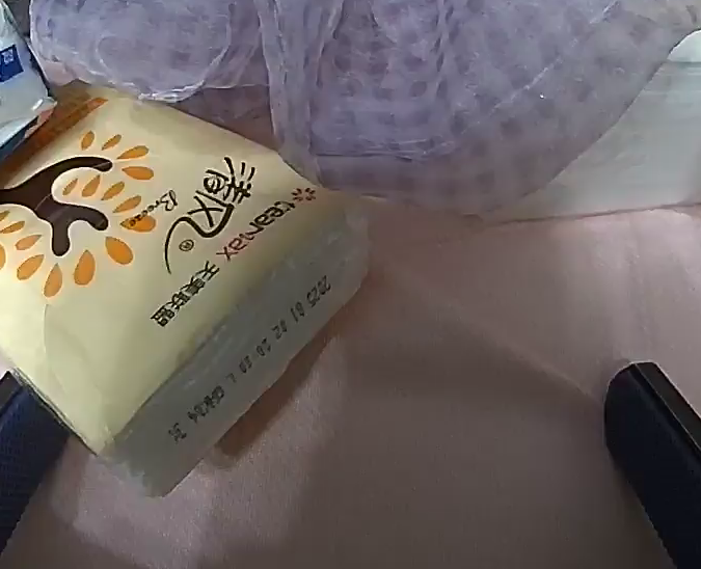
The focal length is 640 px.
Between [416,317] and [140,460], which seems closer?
[140,460]

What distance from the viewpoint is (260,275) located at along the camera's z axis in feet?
0.31

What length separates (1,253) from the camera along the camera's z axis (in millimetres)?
94

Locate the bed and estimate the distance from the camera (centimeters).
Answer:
(448, 513), 10.0 centimeters

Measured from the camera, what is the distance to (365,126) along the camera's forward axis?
0.08 meters

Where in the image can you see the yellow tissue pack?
(147,275)

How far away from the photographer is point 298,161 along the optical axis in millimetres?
81

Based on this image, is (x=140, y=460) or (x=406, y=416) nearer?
(x=140, y=460)

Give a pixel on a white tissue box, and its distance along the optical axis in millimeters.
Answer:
[685,138], 112 millimeters

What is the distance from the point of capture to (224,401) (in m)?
0.10

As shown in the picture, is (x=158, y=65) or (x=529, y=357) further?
(x=529, y=357)

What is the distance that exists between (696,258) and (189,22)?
0.11 meters

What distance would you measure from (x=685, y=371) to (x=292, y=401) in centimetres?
7.5

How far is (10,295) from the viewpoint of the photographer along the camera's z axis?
0.298ft

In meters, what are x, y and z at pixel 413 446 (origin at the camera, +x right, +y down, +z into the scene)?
(0.011, 0.028, 0.106)

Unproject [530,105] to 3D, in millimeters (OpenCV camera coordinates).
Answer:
(24, -23, 79)

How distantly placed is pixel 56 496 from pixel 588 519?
0.294 ft

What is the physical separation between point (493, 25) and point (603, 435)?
2.87 inches

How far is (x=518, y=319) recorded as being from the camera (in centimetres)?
11.8

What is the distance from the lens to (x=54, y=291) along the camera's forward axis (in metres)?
0.09
